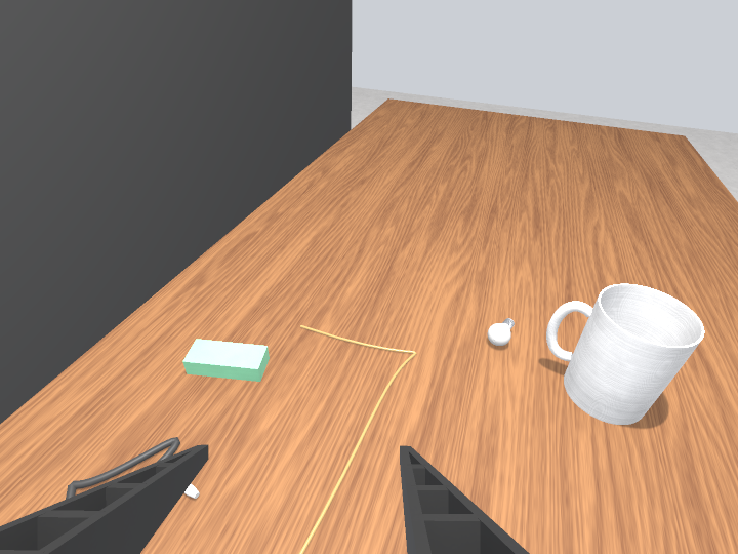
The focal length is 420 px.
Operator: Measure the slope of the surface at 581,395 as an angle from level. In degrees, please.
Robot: 88 deg.
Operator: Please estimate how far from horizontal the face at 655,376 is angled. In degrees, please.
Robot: 89 deg.
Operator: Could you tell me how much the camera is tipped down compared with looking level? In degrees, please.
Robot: 37 deg.
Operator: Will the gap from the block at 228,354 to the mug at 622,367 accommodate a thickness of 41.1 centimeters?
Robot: No.
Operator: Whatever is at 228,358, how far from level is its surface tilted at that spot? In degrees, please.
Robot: 0 deg.
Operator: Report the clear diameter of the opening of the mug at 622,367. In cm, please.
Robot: 7.9 centimeters.
